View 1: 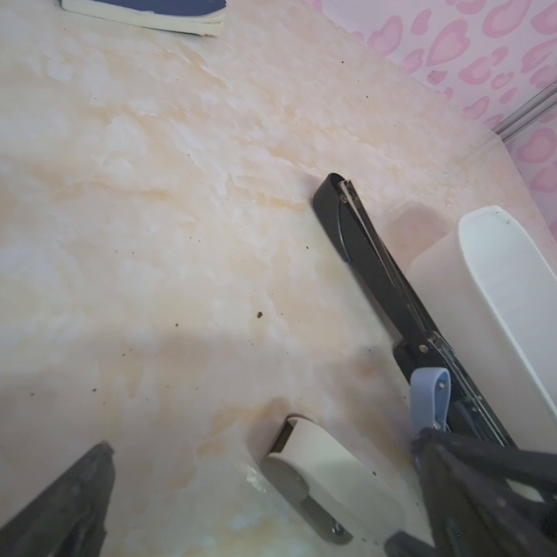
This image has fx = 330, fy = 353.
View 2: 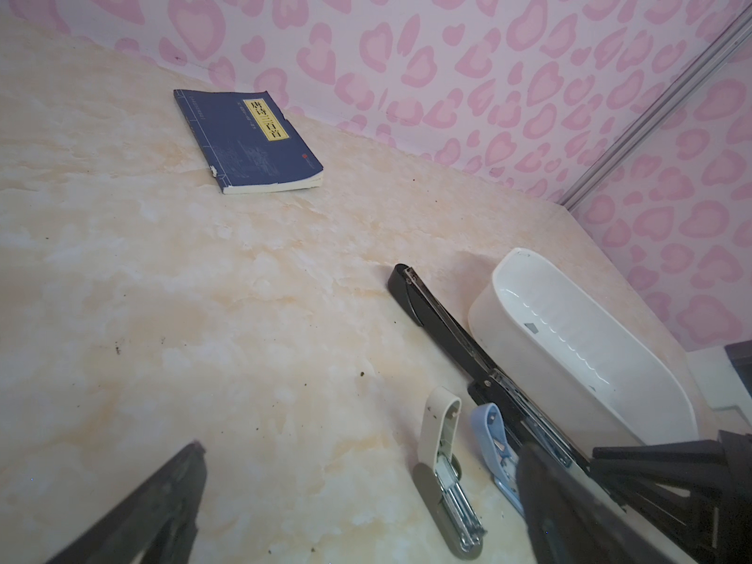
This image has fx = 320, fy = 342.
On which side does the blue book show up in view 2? left
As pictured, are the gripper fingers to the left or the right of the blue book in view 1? right
